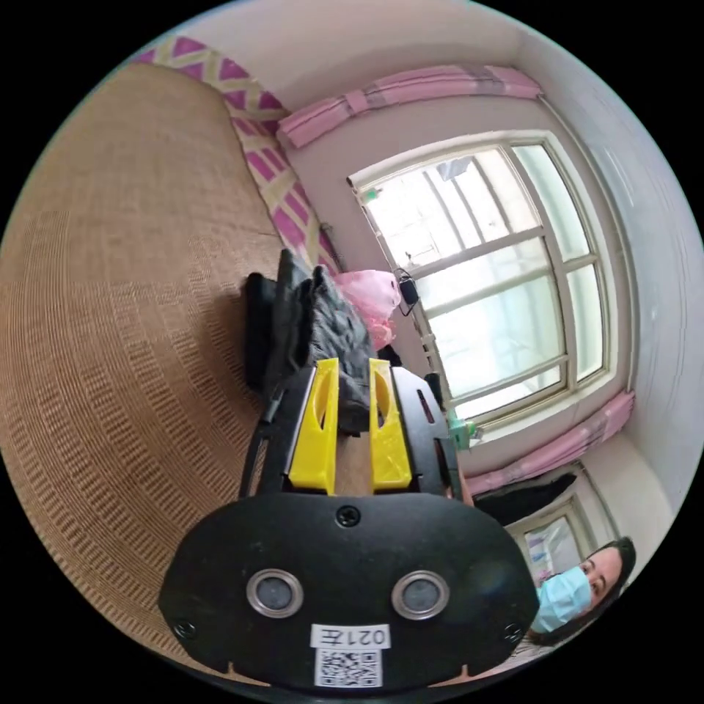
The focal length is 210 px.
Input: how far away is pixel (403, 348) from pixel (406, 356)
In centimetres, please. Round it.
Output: Best guess: 7 centimetres.
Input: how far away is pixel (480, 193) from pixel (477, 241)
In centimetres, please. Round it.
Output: Best guess: 47 centimetres.
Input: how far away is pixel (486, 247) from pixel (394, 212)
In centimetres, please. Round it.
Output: Best guess: 82 centimetres.
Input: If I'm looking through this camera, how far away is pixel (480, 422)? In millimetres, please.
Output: It's roughly 1911 millimetres from the lens.
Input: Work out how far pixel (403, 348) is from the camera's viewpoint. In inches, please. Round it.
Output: Estimated at 64 inches.
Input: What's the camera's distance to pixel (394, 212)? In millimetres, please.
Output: 1383 millimetres.
